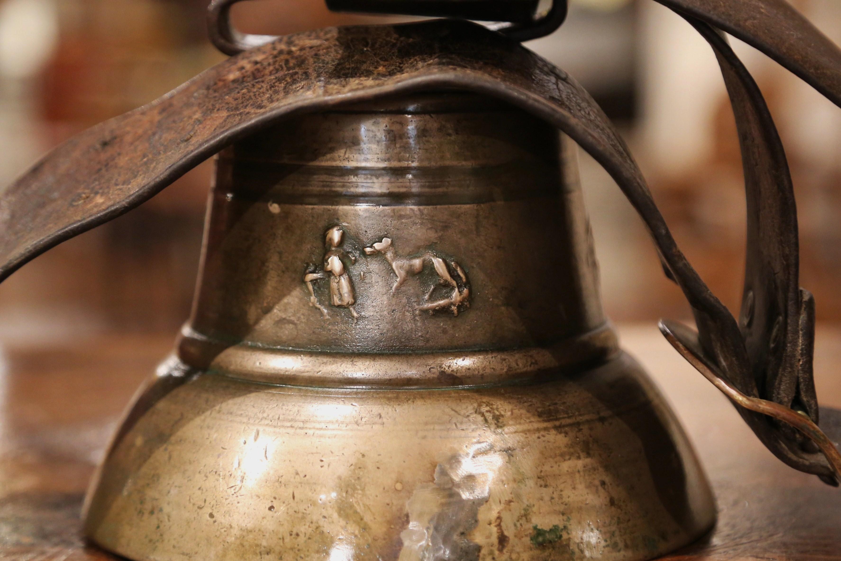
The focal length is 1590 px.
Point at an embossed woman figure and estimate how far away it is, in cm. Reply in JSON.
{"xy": [334, 274], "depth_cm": 45.0}
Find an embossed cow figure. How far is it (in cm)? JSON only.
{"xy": [418, 267], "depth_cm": 44.9}
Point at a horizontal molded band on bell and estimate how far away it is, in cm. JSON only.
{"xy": [393, 363], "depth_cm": 44.8}
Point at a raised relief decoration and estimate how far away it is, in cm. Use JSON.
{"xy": [399, 268], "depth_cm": 44.9}
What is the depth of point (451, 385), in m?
0.448
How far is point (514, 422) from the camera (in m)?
0.444
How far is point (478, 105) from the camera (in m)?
0.453
